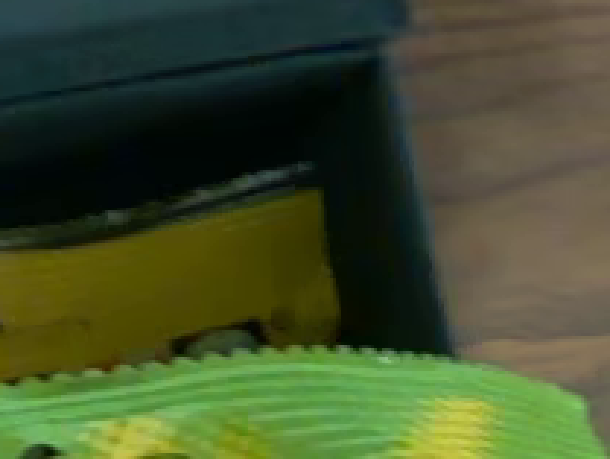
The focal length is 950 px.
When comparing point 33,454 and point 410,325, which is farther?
point 410,325

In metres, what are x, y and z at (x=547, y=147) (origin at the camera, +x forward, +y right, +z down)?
(0.202, 0.052, -0.018)

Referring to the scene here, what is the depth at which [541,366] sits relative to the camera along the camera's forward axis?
0.200m

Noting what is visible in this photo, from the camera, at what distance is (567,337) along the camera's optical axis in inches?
7.94

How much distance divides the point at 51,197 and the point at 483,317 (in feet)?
0.299

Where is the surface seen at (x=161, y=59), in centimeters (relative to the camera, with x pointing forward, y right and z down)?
(10.9, -1.5, -1.8)

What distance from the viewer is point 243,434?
0.324 feet

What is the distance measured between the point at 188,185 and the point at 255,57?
4.6 cm

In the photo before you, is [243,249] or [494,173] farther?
[494,173]

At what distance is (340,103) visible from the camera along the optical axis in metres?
0.129

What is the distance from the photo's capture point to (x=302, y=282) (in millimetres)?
154

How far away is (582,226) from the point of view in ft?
0.667

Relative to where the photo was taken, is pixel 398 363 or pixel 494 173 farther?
pixel 494 173

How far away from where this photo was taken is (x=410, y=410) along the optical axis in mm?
101

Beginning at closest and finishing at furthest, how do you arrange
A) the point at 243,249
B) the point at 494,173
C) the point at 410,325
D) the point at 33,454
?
the point at 33,454, the point at 410,325, the point at 243,249, the point at 494,173

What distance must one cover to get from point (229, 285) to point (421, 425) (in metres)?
0.057

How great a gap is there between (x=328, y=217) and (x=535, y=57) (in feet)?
0.254

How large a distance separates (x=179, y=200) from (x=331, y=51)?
0.044 meters

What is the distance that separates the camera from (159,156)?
0.143 metres

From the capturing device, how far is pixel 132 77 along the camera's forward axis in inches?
4.30

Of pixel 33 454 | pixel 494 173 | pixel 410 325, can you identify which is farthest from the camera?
pixel 494 173

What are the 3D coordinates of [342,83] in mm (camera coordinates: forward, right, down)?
(123, 5, -18)

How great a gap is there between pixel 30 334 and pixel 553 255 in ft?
0.358
